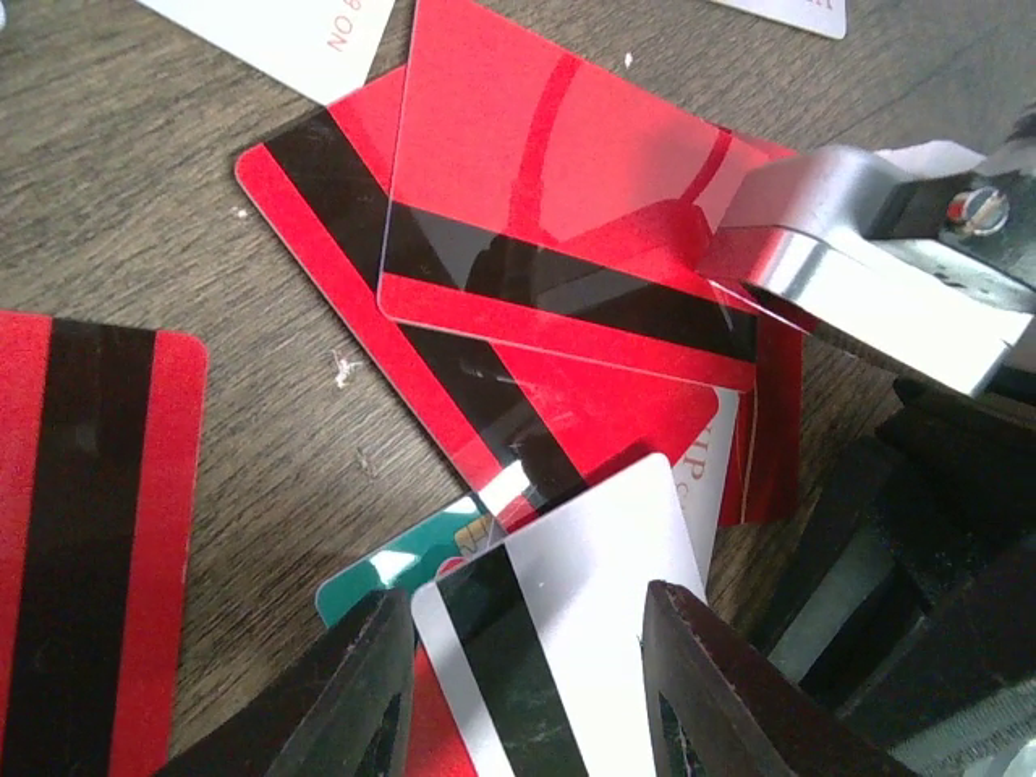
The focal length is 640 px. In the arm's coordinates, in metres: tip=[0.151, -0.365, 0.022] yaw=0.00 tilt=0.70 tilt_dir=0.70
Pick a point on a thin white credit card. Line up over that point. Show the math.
Thin white credit card: pixel (530, 630)
Spot straight below the gripper: (492, 604)
Gap right in the image ~ 0.007 m
Gap up in the image ~ -0.006 m
Image right, in the arm's axes = (cos(yaw), sin(yaw)) = (cos(0.00), sin(0.00)) = (1.000, 0.000)
Image up, in the arm's axes = (-sin(yaw), cos(yaw)) = (0.000, 1.000)
Move = gap right * image right + gap up * image up = 0.007 * (1.000, 0.000) + (-0.006) * (0.000, 1.000) = (0.007, -0.006) m
New position = tip + move = (0.151, -0.365) + (0.007, -0.006) = (0.158, -0.371) m
Distance to move = sqrt(0.007**2 + (-0.006)**2) = 0.009 m
Lined up before moving (within 0.02 m)? 0.009 < 0.02, so yes
